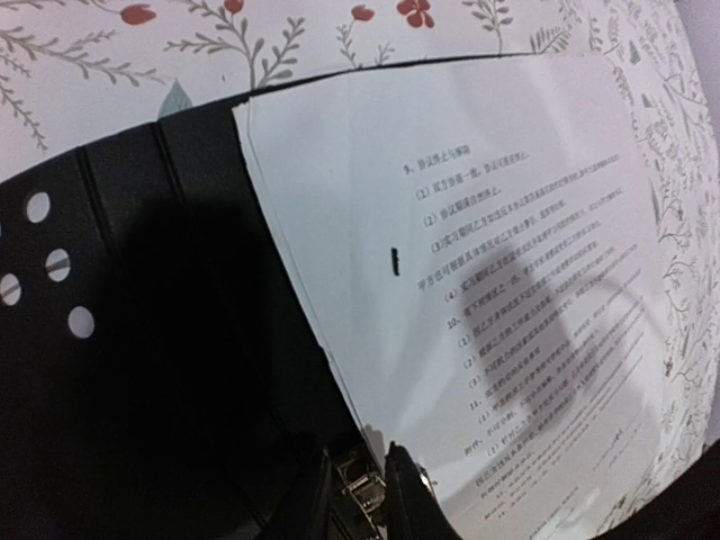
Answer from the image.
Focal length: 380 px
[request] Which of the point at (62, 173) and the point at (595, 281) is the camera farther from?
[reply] point at (595, 281)
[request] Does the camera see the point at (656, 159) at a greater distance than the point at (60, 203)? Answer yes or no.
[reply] Yes
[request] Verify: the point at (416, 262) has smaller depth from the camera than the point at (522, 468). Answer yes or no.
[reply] Yes
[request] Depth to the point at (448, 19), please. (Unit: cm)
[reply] 12.3
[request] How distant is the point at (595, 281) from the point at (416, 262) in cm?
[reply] 11.1
